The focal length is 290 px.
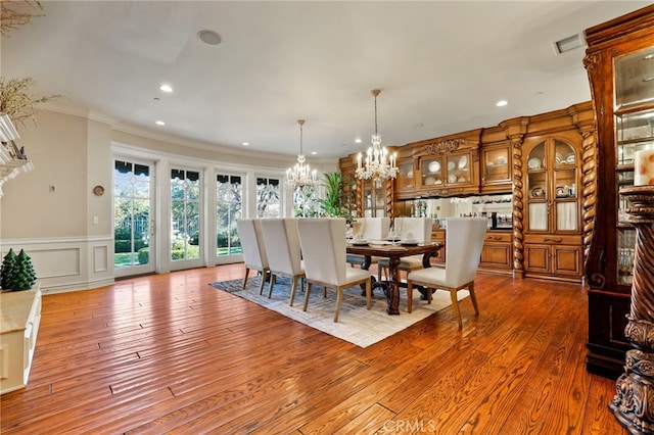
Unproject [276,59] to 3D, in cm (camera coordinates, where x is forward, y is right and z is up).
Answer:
(291, -51, 160)

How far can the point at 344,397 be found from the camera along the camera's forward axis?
1.70 meters

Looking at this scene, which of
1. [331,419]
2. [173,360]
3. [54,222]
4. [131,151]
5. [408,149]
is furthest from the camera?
[408,149]

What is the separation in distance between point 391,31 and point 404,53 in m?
0.39

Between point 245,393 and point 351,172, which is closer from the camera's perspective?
point 245,393

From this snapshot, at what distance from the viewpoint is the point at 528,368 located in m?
2.02

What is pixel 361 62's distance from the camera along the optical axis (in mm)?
2965

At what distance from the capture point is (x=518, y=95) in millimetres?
3895

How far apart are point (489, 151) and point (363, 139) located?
2422 millimetres

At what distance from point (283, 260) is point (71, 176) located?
11.6ft

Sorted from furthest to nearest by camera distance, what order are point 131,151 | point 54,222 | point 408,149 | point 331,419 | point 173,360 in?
point 408,149 > point 131,151 > point 54,222 > point 173,360 > point 331,419

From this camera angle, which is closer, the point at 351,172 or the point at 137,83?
the point at 137,83

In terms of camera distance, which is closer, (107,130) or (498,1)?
(498,1)

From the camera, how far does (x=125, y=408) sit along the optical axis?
1.61m

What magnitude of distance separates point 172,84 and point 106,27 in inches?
41.0

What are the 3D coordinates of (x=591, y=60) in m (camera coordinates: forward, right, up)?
(2.04, 1.87, 1.11)

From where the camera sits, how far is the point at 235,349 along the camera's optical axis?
234 centimetres

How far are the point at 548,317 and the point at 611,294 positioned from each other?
50.6 inches

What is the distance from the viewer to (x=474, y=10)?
7.36 feet

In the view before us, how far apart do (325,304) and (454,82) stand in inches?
122

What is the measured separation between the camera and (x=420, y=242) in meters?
3.70

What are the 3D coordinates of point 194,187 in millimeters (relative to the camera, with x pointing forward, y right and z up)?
(6289, -2893, 659)

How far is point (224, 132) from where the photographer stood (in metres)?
5.40
